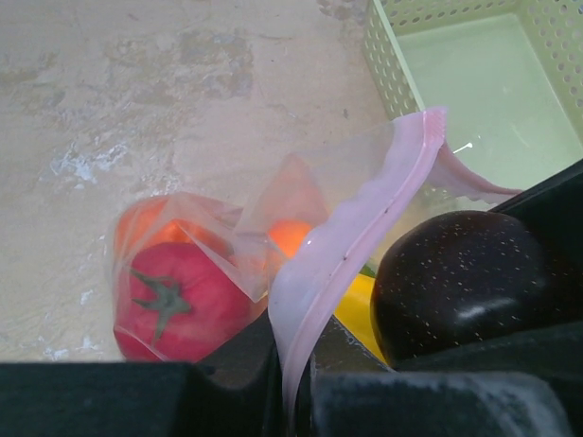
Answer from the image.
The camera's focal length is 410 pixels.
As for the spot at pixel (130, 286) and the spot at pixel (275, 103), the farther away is the spot at pixel (275, 103).
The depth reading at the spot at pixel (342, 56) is 421 mm.
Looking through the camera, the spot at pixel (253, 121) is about 398 mm away.
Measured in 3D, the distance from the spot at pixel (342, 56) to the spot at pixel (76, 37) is 265 mm.
